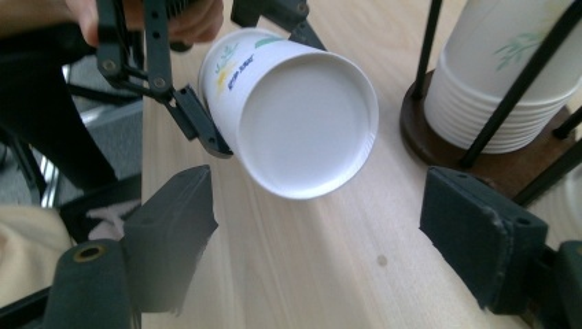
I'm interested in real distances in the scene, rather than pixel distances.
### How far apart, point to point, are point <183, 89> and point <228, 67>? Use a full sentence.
From point <183, 89> to point <228, 67> it is 35mm.

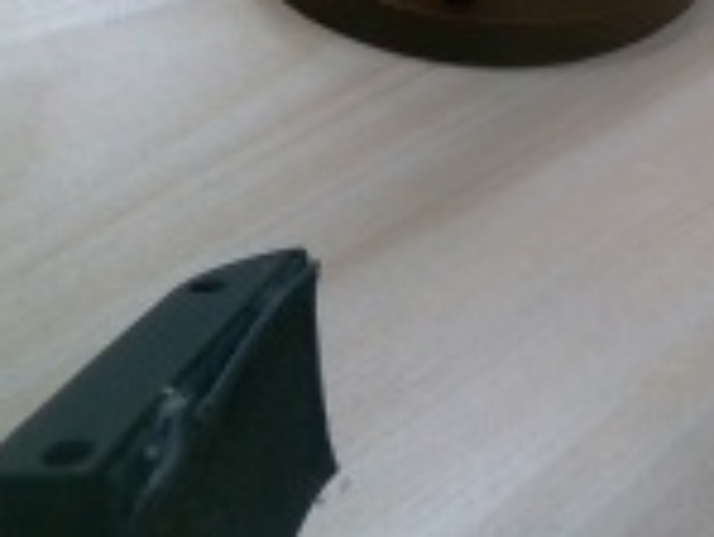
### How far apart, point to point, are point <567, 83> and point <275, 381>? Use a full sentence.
From point <567, 83> to point <275, 381> it is 128mm.

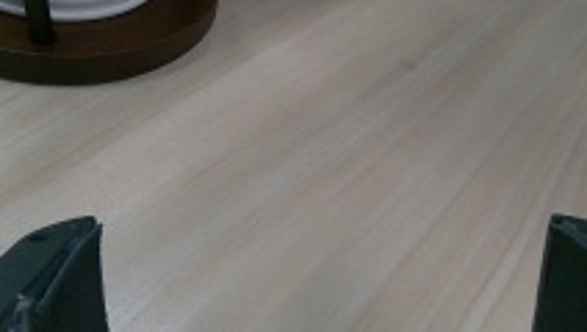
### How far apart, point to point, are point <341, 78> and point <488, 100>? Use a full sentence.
From point <341, 78> to point <488, 100> it is 57mm.

